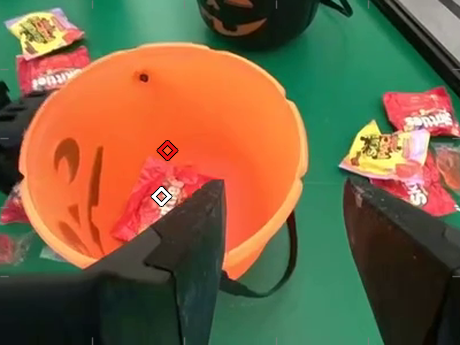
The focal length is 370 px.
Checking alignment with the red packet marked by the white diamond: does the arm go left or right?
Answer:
left
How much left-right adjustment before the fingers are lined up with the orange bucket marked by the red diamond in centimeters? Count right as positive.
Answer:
-8.5
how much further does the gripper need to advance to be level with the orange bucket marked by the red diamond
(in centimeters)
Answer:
22.9
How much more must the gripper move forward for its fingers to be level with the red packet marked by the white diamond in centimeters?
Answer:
20.6
